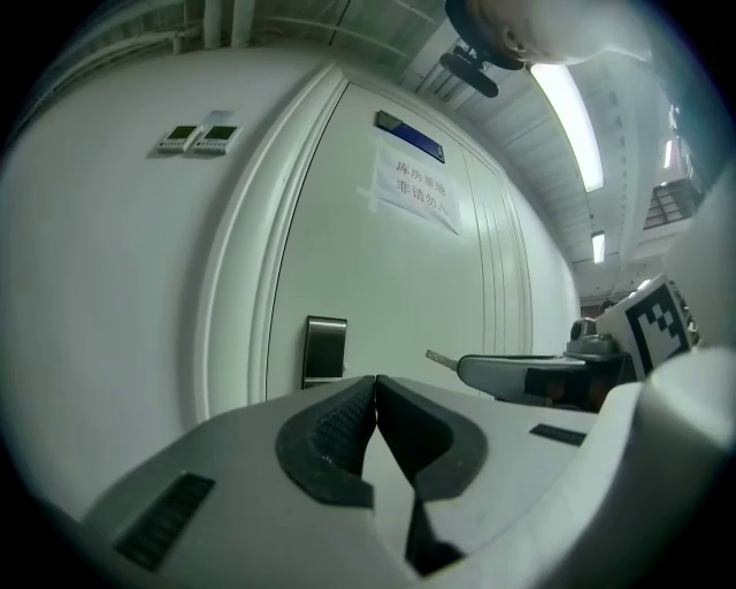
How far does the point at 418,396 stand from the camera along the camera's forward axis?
0.249 ft

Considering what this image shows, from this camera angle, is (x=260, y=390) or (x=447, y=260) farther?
(x=447, y=260)

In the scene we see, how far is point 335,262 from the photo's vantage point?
12.50 inches

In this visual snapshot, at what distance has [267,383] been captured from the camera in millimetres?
240

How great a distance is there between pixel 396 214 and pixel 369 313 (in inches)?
9.64

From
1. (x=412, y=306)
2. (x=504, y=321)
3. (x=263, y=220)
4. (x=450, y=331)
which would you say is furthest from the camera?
(x=504, y=321)

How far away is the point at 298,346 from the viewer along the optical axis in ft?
0.886

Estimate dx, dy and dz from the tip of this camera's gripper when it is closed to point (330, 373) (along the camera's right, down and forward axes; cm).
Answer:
(-7.5, 8.1, 16.4)

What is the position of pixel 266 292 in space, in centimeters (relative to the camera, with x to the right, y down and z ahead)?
(-16.9, -0.2, 25.7)

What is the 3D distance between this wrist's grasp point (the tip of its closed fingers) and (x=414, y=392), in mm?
33

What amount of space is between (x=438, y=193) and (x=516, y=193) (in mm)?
1010

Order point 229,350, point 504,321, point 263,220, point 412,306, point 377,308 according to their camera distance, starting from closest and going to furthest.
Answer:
1. point 229,350
2. point 263,220
3. point 377,308
4. point 412,306
5. point 504,321

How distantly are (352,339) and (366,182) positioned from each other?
1.167 feet

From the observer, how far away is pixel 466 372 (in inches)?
5.41

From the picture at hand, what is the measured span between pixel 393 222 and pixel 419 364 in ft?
1.082

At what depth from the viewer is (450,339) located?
41.4cm

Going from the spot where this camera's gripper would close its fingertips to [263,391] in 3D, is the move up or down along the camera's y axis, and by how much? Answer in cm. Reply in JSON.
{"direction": "down", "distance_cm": 10.6}

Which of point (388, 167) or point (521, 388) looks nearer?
point (521, 388)

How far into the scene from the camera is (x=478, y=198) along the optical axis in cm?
60.4

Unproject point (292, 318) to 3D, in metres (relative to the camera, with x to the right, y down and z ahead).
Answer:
(-0.129, 0.041, 0.273)

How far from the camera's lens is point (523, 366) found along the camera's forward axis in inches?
3.79

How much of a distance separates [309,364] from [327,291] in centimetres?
12.8

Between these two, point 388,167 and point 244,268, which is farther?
point 388,167

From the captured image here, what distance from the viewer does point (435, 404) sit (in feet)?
0.219

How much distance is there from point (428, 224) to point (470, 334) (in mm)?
331

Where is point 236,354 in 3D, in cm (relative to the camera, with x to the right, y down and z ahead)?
(-20.4, 9.3, 21.8)

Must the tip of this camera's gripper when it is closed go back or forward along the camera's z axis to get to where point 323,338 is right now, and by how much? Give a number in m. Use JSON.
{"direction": "forward", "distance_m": 0.171}
